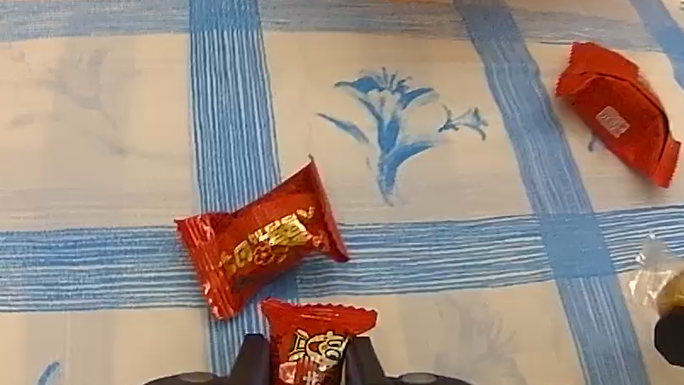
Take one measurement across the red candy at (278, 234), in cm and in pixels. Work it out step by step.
Actual span ≈ 4.4 cm
Edge pixels: (196, 272), (331, 211)
Span in pixels = √((331 - 196)² + (272 - 211)²) = 148 px
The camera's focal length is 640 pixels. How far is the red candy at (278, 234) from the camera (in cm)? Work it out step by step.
Depth = focal length · actual span / span in pixels = 640 · 4.4 / 148 = 19.0 cm
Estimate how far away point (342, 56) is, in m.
0.250
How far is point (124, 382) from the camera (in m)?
0.173
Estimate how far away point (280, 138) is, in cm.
22.5
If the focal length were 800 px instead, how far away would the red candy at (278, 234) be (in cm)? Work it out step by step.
Depth = focal length · actual span / span in pixels = 800 · 4.4 / 148 = 23.8 cm
